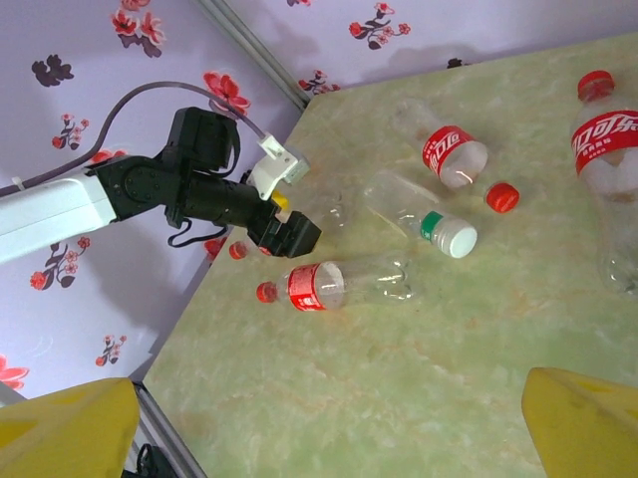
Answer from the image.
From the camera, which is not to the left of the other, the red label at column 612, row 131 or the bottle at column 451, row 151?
the red label
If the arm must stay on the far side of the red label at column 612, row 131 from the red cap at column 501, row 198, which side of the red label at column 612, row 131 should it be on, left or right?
right
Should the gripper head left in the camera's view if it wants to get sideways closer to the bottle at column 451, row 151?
no
